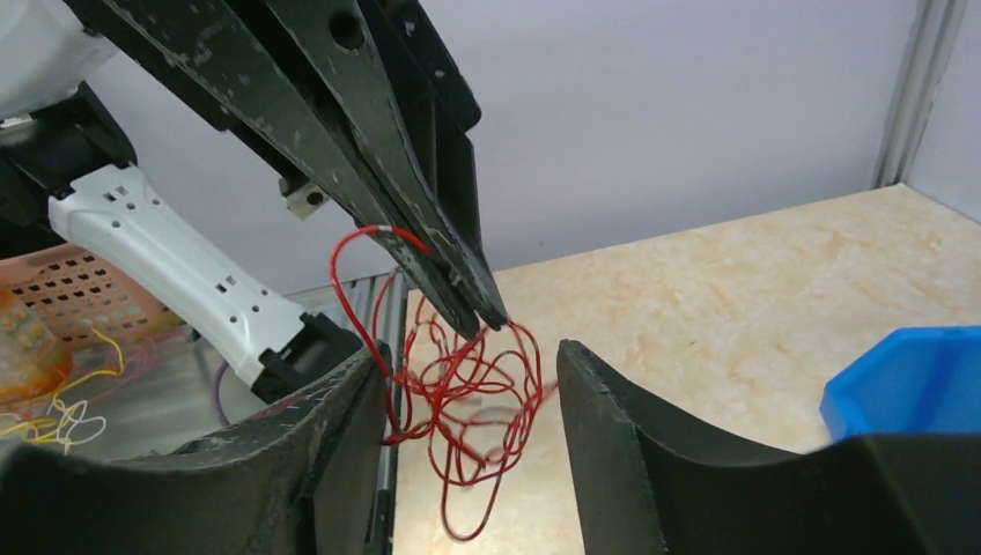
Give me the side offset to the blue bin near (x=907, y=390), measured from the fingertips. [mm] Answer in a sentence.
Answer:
Measured sideways from the fingers, the position of the blue bin is 313 mm right.
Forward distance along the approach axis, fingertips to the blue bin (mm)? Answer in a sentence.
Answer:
In the pointing direction, the distance still to close between the jaws and the blue bin is 93 mm.
